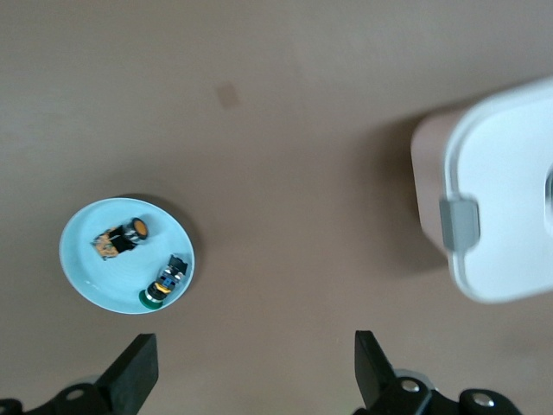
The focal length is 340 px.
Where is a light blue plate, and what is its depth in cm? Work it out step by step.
Location: (112, 283)
Opposite edges: (60, 255), (193, 255)
Apparent size = 193 - 60 = 133 px
Real size ≈ 19.0 cm
Depth = focal length · real size / apparent size = 340 · 19.0 / 133 = 48.6 cm
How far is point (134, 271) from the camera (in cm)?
50.8
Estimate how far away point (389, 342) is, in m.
0.589
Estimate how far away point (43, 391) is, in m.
0.567
